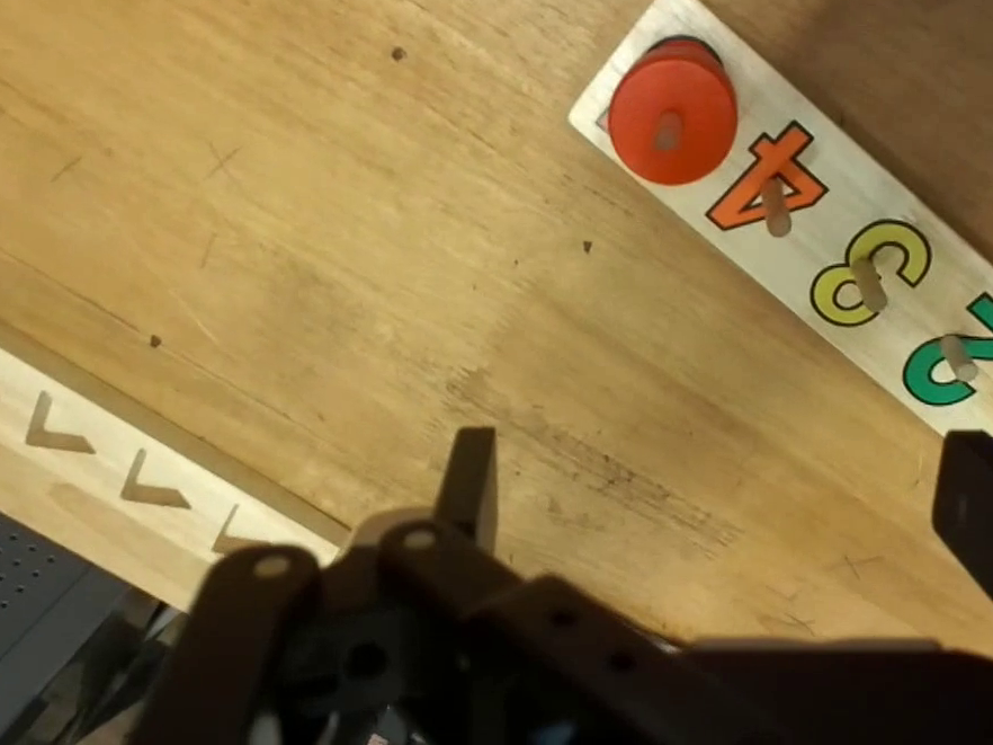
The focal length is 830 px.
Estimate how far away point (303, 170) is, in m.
0.307
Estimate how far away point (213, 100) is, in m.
0.301
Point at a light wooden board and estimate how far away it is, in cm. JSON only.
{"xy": [858, 213], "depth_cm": 27.6}
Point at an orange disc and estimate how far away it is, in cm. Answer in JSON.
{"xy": [673, 100], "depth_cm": 22.9}
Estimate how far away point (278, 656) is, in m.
0.093
